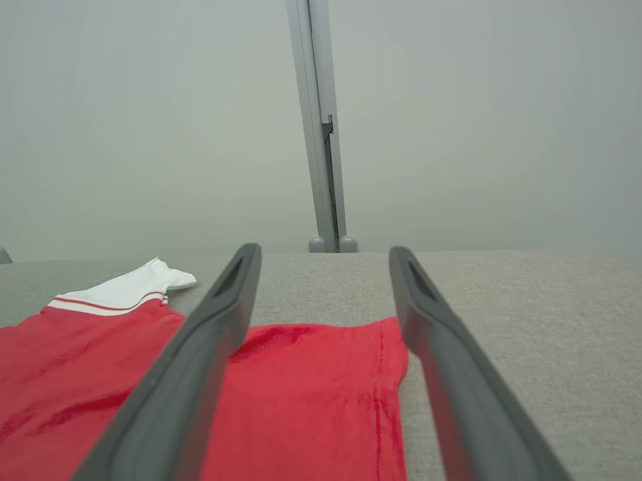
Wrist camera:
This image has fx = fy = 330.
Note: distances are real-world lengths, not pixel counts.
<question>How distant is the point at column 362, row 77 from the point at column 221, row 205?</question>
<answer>40.0 cm.</answer>
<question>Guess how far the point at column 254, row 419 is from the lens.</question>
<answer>22.1 cm.</answer>
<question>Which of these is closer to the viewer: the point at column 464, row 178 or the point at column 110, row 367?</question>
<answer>The point at column 110, row 367.</answer>
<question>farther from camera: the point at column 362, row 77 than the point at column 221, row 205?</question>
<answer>No.</answer>
